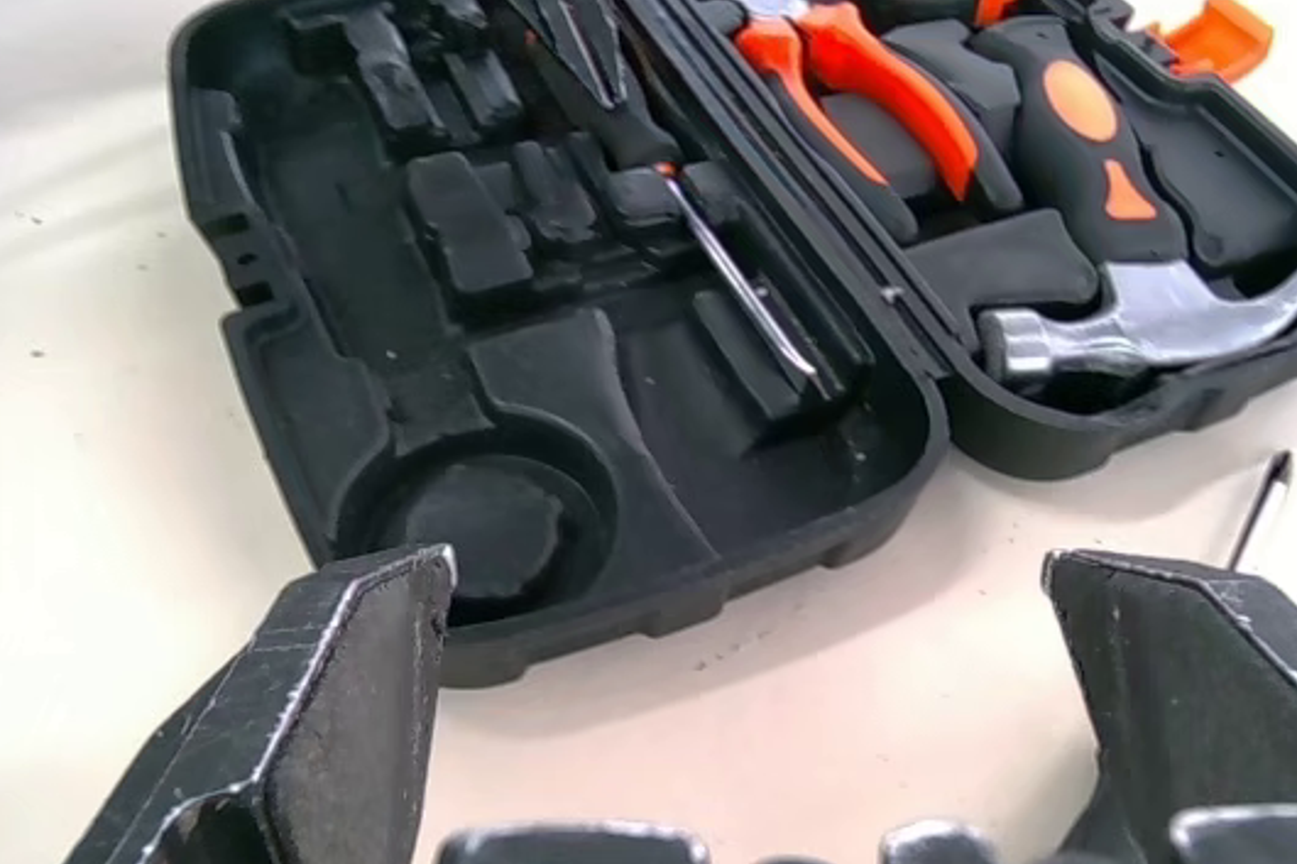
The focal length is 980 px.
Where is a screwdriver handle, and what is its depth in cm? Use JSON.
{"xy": [1077, 150], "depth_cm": 27.2}
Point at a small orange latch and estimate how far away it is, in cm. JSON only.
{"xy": [1224, 40], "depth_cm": 31.2}
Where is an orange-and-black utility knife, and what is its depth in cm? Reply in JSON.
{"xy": [794, 37], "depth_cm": 29.6}
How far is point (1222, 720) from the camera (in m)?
0.074
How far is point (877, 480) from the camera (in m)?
0.223
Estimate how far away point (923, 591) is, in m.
0.227
